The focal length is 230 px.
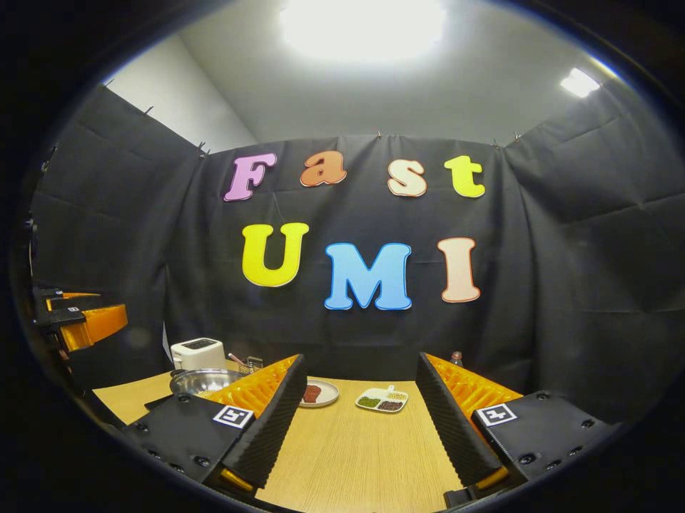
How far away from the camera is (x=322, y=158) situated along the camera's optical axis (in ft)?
3.858

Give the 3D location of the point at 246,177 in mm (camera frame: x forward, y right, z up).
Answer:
(1199, -571, 523)

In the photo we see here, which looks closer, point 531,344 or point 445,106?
point 531,344

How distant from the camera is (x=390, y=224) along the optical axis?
3.292 feet

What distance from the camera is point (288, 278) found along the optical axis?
3.283 feet

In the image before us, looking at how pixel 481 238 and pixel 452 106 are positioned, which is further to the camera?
pixel 452 106

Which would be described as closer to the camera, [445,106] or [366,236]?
[366,236]

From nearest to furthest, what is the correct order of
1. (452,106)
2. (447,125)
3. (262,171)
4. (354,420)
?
(354,420)
(262,171)
(452,106)
(447,125)

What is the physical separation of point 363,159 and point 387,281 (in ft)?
2.471

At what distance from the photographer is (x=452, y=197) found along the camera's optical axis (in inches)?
39.06

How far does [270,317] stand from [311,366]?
0.309 m

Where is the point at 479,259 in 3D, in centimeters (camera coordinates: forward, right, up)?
(88.5, 60.3, -1.3)

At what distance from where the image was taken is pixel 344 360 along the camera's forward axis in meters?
0.882

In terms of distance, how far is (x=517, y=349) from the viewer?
728 mm

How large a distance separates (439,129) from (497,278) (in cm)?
186.6

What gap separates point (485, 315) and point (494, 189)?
729 mm

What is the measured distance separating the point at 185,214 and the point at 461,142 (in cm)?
169.3

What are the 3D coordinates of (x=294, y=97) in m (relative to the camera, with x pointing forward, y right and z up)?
(1.748, -0.527, 1.801)

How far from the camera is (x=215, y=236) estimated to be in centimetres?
108.3

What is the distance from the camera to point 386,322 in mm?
898

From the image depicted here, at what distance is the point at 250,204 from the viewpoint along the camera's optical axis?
1.134 metres

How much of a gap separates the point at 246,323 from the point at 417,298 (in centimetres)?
78.2

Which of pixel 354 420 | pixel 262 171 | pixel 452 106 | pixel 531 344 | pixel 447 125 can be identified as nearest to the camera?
pixel 354 420
